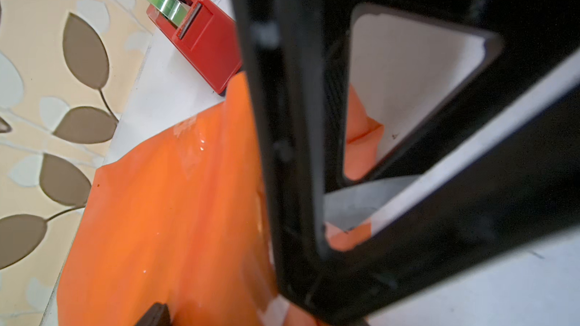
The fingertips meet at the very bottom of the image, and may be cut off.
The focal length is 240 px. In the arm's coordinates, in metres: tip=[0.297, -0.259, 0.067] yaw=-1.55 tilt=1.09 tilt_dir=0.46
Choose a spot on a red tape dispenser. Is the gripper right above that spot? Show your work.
Red tape dispenser: pixel (195, 34)
Where the gripper would land: (253, 323)
Gap right in the picture ≈ -0.057 m
Gap up in the picture ≈ 0.209 m
Picture right, in the arm's axes = (cos(yaw), sin(yaw)) = (cos(-1.55), sin(-1.55)) = (0.021, -1.000)
Picture up, in the arm's axes = (-sin(yaw), cos(yaw)) = (1.000, 0.021)
Move = gap right · picture right + gap up · picture up = -0.057 · (0.021, -1.000) + 0.209 · (1.000, 0.021) = (0.208, 0.061) m
Goal = tip + move = (0.297, -0.259) + (0.208, 0.061) = (0.505, -0.198) m
Length of the move = √(0.208² + 0.061²) = 0.217 m
Lined up (within 0.02 m)? 0.217 ≥ 0.02, so no
